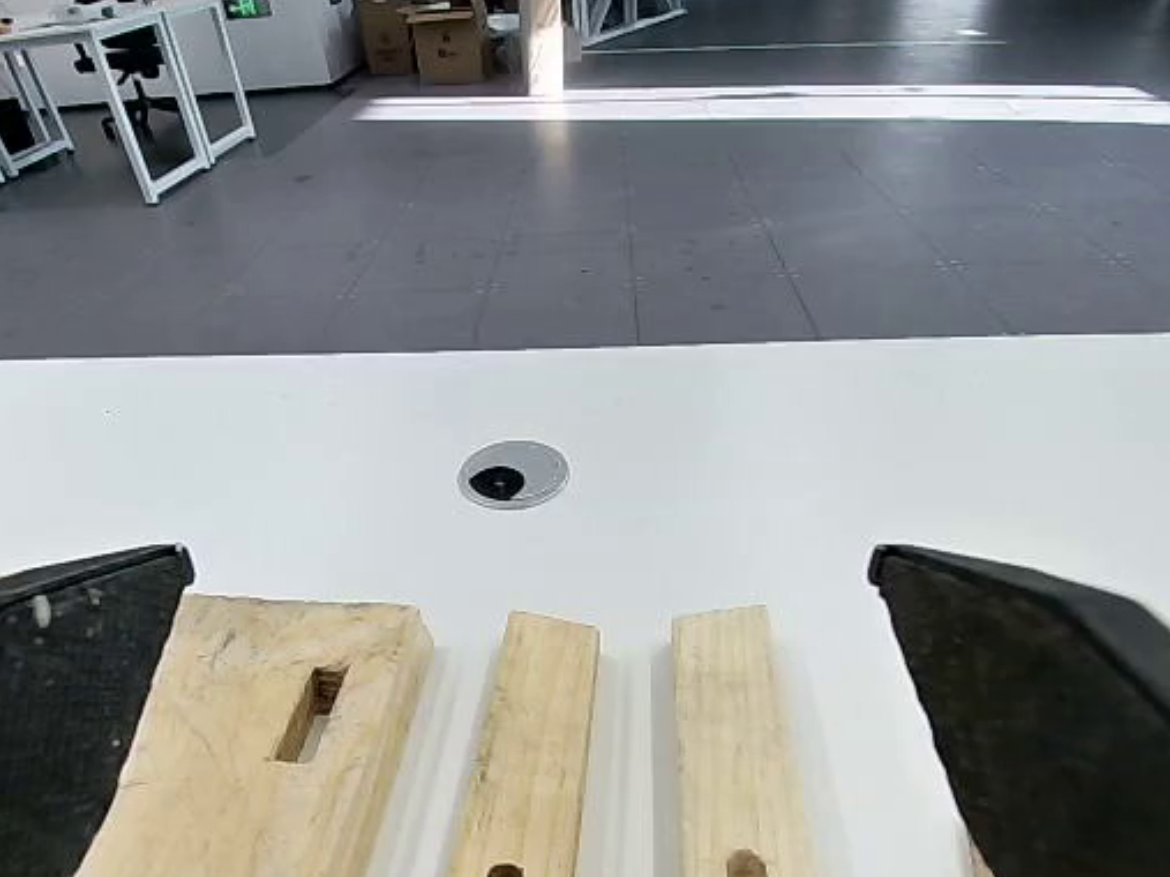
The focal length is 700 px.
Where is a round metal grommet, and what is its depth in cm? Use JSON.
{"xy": [511, 474], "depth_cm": 36.8}
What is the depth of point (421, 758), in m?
0.247
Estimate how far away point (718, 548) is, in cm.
31.5
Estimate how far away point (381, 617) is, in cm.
26.3
